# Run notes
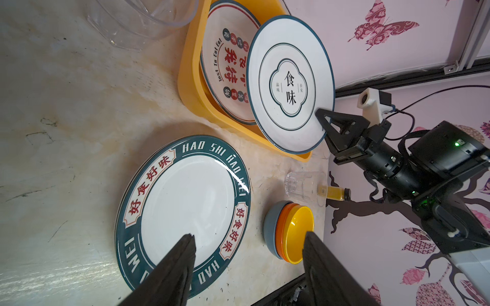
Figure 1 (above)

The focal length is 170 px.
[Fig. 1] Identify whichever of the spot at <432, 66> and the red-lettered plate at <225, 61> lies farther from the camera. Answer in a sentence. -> Measured from the camera, the farther of the spot at <432, 66> and the red-lettered plate at <225, 61> is the spot at <432, 66>.
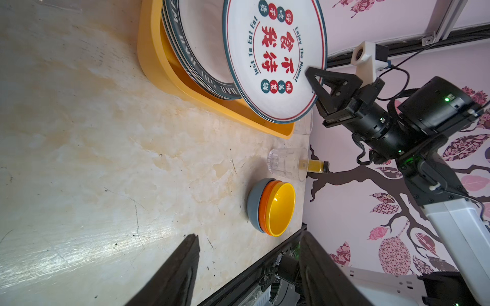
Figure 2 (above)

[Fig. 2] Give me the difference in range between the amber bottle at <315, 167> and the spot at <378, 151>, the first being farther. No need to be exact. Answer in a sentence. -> Compared with the spot at <378, 151>, the amber bottle at <315, 167> is farther from the lens by 33 cm.
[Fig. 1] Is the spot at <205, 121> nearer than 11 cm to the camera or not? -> No.
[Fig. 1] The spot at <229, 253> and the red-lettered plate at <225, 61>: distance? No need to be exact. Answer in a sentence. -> The straight-line distance between the spot at <229, 253> and the red-lettered plate at <225, 61> is 30 cm.
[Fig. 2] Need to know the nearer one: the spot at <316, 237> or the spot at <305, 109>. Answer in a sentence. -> Checking the spot at <316, 237> against the spot at <305, 109>, the one with less depth is the spot at <305, 109>.
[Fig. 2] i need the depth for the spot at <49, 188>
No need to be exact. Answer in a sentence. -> The scene depth at the spot at <49, 188> is 15 cm.
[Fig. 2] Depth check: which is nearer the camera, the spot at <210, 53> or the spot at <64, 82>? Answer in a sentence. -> In the depth comparison of the spot at <210, 53> and the spot at <64, 82>, the closer one is the spot at <64, 82>.
